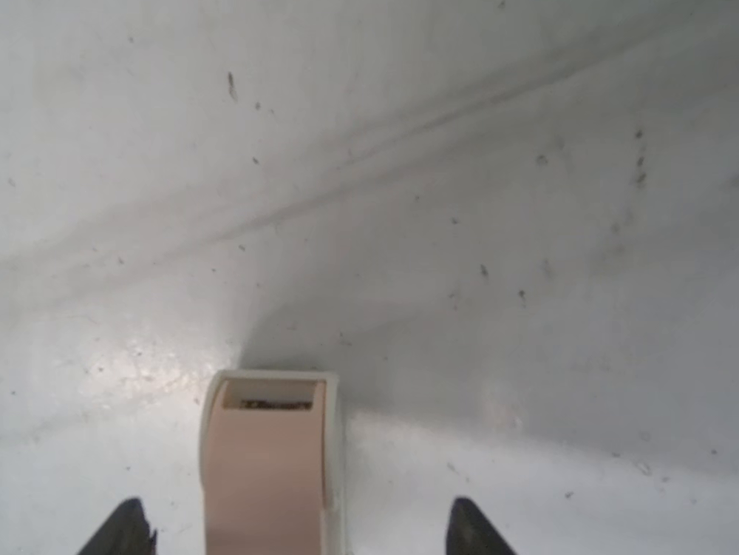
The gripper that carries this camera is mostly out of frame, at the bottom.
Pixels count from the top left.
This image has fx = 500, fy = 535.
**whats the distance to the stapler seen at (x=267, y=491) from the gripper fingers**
Close to 0.9 centimetres.

